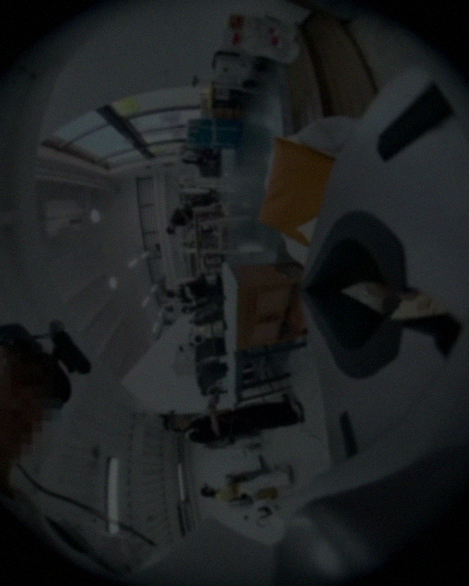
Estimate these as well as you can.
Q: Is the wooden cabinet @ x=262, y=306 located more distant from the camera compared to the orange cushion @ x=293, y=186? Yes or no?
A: Yes.
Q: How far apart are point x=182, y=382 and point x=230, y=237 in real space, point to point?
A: 4.07 m.
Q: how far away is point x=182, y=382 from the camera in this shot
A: 3.27 m.
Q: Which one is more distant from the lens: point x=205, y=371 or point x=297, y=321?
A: Point x=205, y=371.
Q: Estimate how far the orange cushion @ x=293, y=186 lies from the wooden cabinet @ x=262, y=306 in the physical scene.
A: 0.73 m.
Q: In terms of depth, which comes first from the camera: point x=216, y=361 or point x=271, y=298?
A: Point x=271, y=298.
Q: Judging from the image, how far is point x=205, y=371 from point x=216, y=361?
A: 0.32 m.
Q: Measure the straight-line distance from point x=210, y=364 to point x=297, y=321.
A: 2.11 m.
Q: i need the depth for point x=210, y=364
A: 2.58 m.
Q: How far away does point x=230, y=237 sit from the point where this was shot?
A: 3.34 m.
